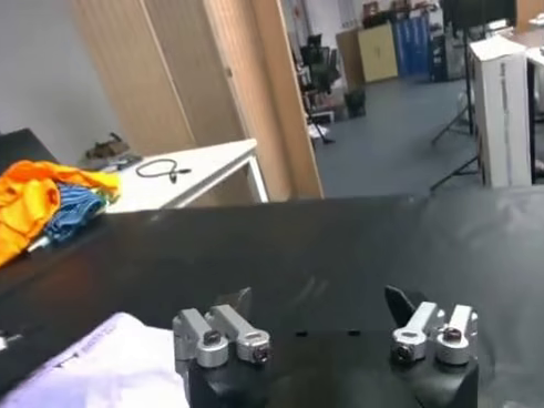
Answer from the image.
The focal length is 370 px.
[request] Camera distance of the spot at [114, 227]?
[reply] about 0.848 m
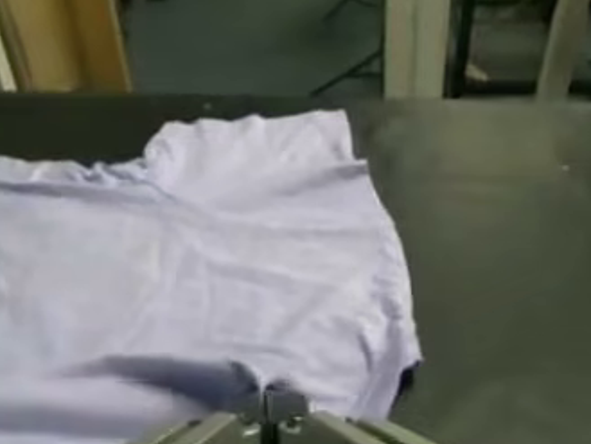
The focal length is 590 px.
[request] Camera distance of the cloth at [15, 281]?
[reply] about 0.336 m
